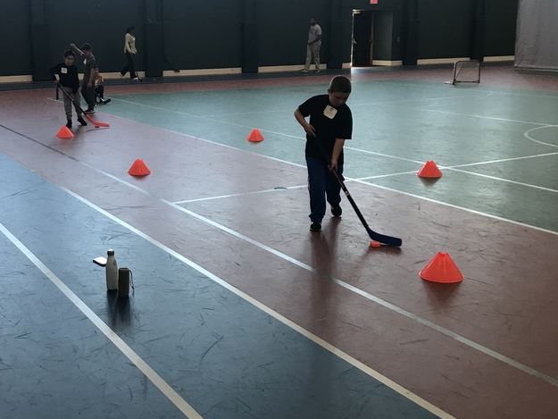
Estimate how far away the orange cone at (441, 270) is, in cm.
598.8
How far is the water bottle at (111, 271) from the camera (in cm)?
581.6
